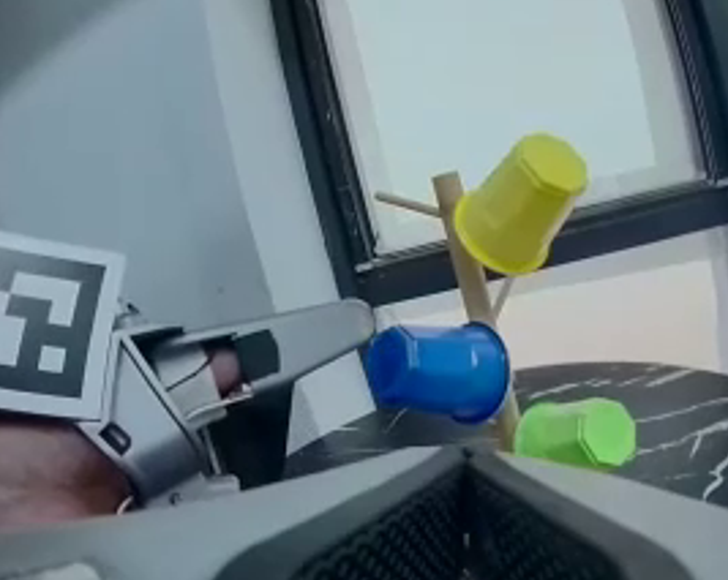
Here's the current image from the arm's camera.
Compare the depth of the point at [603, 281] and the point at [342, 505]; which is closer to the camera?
The point at [342, 505]
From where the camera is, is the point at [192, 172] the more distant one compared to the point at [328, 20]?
No
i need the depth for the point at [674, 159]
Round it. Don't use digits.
Seventy-two centimetres
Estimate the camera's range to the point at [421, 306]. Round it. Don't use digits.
Ninety-four centimetres
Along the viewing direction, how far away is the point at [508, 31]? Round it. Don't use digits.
Seventy-five centimetres
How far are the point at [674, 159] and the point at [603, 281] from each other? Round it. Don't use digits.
Thirty-three centimetres
